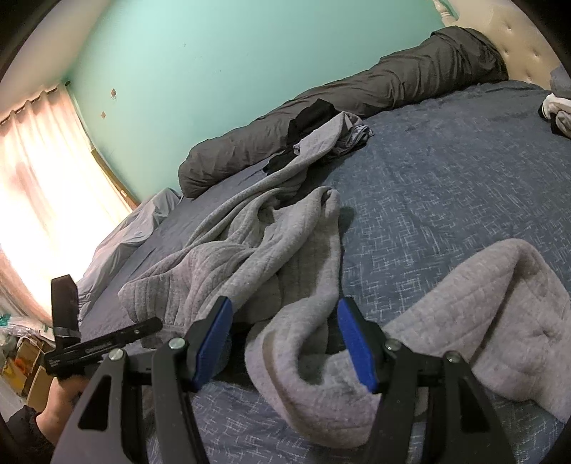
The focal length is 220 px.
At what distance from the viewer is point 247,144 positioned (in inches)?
35.94

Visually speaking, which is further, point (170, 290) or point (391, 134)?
point (391, 134)

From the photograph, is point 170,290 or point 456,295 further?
point 170,290

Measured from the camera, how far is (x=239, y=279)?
191mm

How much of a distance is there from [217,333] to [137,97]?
184.6 centimetres

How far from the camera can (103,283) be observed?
0.807 m

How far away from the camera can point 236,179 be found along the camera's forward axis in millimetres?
913

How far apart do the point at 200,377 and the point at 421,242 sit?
22.8cm

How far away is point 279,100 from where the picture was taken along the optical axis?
1.000 m

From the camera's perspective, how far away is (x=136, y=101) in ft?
3.598

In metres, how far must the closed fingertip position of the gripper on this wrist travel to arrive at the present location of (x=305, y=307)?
0.052

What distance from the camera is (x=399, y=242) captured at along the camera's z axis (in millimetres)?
219

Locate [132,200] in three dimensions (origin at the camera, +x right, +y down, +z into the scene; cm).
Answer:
(-146.9, -43.0, 171.6)

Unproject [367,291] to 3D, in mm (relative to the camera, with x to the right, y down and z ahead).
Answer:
(80, 46, 200)

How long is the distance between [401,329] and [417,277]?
0.096m

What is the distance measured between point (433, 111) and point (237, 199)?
61.9 cm

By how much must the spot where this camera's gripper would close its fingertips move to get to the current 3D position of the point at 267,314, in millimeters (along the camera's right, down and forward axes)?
(-18, 32, 77)

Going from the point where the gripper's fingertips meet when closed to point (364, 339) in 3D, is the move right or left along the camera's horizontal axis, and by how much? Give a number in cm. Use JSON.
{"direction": "right", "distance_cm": 3.1}

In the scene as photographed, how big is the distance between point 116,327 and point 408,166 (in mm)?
764

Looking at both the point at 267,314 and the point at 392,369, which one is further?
the point at 267,314

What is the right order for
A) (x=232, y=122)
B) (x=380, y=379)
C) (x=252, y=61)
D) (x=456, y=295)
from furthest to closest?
1. (x=232, y=122)
2. (x=252, y=61)
3. (x=456, y=295)
4. (x=380, y=379)

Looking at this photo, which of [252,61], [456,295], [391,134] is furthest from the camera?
[252,61]

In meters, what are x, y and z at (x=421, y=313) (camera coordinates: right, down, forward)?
(0.076, 0.038, 0.102)

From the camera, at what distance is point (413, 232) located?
217 millimetres

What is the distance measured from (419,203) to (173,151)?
1.595m

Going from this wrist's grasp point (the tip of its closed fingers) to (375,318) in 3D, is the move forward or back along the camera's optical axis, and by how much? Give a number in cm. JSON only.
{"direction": "forward", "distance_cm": 4.7}

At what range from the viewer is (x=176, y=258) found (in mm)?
298
